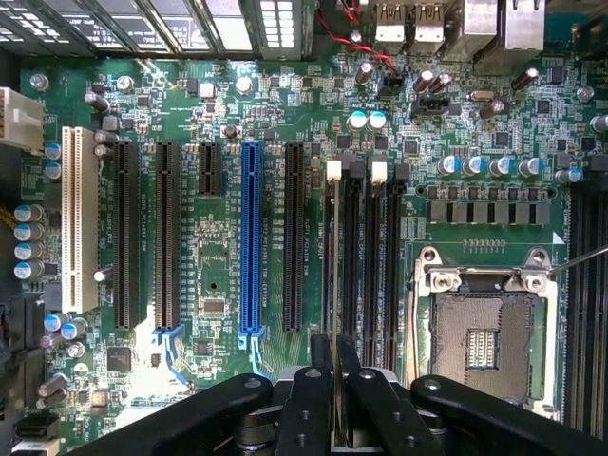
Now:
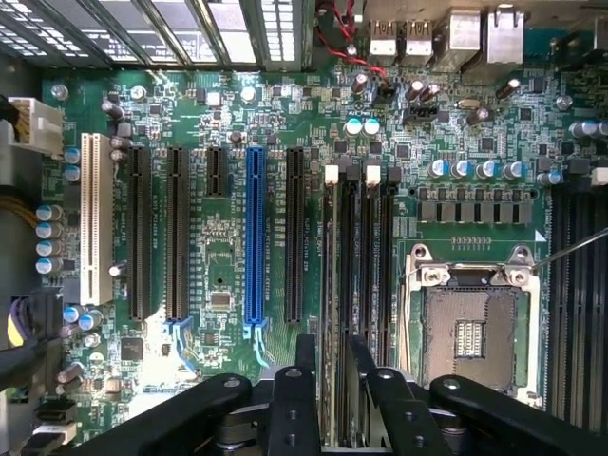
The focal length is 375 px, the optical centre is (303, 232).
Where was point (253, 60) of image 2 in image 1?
[249, 47]
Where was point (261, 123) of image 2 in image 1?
[258, 117]
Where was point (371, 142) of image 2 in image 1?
[377, 137]
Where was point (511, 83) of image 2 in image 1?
[529, 72]
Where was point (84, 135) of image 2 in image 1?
[65, 129]
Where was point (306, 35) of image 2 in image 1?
[306, 19]
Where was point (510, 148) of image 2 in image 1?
[526, 144]
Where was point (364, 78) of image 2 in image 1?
[369, 67]
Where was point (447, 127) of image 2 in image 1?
[459, 121]
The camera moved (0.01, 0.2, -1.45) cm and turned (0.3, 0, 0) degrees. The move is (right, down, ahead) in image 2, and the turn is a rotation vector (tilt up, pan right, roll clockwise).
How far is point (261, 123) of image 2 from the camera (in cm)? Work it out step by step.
Match in image 1: (258, 117)
Lens distortion: small
With the camera's turn undone = (258, 117) rotated by (-0.3, 0, 0) degrees = (258, 119)
Shift in y = 119 − 123 = -4 px, too small to triangulate
Estimated depth ≈ 20.0 cm
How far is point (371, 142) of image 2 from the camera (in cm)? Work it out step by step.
Match in image 1: (377, 137)
Lens distortion: small
With the camera's turn undone = (377, 137) rotated by (-0.3, 0, 0) degrees = (377, 139)
Shift in x = 377 − 371 = 6 px, too small to triangulate
Estimated depth ≈ 20.1 cm
